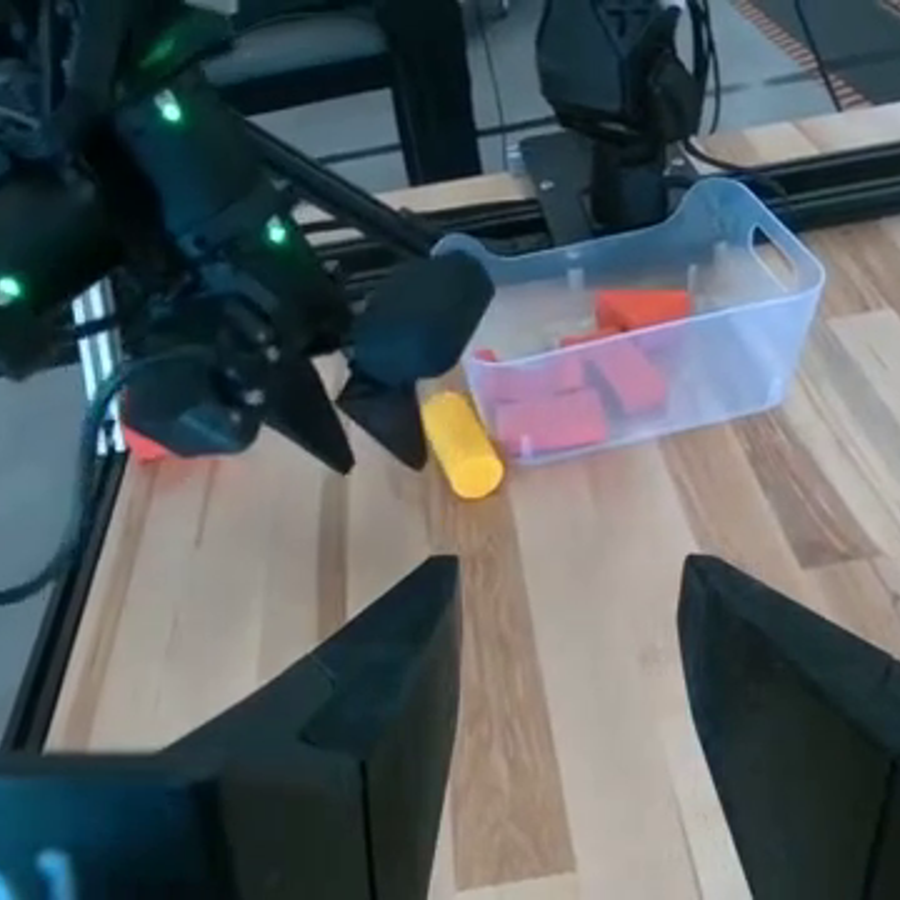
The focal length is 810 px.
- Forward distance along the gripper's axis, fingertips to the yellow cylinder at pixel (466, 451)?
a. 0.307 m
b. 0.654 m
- a.
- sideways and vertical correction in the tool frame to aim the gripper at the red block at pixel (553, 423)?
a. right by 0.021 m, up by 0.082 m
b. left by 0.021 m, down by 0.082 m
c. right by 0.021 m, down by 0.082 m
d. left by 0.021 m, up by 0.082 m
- c.
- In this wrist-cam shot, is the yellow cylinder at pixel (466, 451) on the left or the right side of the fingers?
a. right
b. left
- b.
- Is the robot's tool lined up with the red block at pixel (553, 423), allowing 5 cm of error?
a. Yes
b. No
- b.
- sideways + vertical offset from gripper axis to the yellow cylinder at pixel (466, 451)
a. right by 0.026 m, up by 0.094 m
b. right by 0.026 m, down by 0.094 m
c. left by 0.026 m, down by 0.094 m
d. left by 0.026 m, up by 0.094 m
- c.
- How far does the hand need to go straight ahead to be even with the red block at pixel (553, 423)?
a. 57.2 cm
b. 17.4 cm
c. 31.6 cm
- c.
